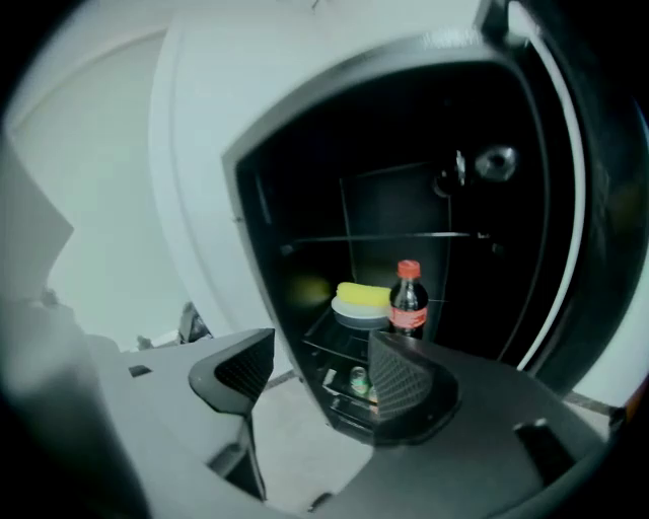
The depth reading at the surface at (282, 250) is 0.274 m.
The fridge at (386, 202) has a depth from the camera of 0.375 m.
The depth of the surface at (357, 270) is 0.501 m.
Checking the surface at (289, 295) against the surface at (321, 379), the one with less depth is the surface at (289, 295).
